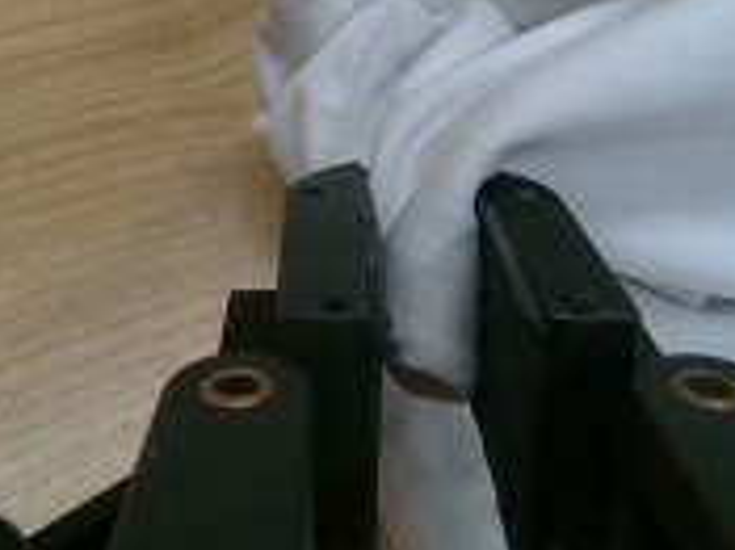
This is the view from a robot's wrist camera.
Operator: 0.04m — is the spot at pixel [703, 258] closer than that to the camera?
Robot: Nope.
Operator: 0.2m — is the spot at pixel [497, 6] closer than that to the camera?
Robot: Yep.
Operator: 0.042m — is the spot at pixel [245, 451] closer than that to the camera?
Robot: Nope.
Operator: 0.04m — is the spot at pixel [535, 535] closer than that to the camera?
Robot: Nope.
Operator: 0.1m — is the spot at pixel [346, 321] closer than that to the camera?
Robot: Yep.
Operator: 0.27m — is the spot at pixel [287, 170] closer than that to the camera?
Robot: Yep.
